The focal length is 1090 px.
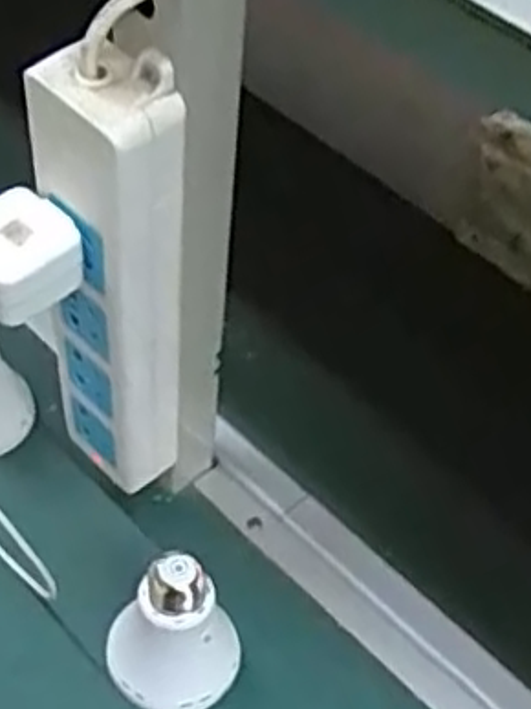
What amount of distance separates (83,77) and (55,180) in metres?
0.044

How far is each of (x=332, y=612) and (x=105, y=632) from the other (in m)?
0.120

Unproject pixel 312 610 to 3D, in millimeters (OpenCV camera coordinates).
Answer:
(25, 133, 561)

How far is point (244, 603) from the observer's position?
1.807 ft

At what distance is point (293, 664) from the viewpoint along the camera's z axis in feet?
1.765

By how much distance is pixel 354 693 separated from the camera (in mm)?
531

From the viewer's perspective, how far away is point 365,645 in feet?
1.809

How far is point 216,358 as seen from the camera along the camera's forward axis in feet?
1.761

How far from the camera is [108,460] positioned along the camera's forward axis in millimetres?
537

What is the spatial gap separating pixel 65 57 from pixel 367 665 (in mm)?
321

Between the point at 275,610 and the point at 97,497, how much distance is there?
112mm

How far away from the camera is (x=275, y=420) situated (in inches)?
28.36

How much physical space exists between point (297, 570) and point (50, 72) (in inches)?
11.54

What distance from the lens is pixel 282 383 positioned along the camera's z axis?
0.710m

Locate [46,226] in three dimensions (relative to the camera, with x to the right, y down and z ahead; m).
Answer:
(-0.085, -0.049, 0.424)

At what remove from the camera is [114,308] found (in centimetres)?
45.3

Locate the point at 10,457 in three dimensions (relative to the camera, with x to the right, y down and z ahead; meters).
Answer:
(-0.144, 0.057, 0.601)
